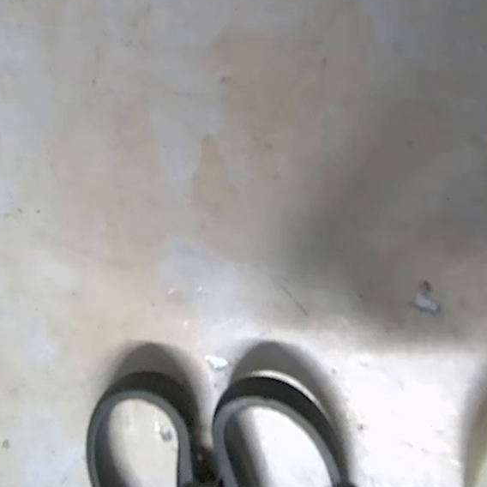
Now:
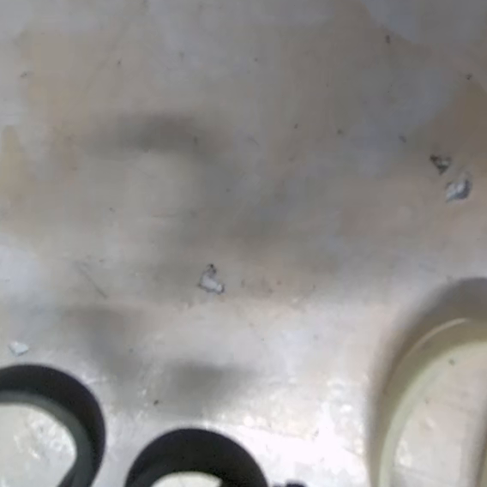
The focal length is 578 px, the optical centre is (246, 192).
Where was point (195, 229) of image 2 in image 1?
[409, 240]
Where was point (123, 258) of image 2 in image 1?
[325, 273]
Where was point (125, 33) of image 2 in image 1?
[332, 27]
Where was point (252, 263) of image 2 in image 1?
[475, 279]
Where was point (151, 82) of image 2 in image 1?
[360, 80]
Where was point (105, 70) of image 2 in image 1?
[309, 69]
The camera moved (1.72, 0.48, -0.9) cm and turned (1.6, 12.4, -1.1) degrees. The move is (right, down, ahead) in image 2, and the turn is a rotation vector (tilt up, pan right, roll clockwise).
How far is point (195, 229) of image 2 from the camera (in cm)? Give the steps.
Match in image 1: (409, 240)
Lens distortion: small
Without the rotation = (409, 240) rotated by (-1.6, -12.4, 1.1) degrees = (279, 256)
Parallax in x = 279 - 195 = 84 px
Pixels from centre = 279 - 246 = 33 px
Depth = (focal length · move right - pixels from centre · move ahead) / parallax = (578 · 1.72 - 33 · (-0.9)) / 84 = (994.16 - (-29.7)) / 84 = 1023.86 / 84 = 12.2 cm
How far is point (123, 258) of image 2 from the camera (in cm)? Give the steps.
Match in image 1: (325, 273)
Lens distortion: small, but non-square pixels can throw off triangulation
Depth ≈ 12.4 cm
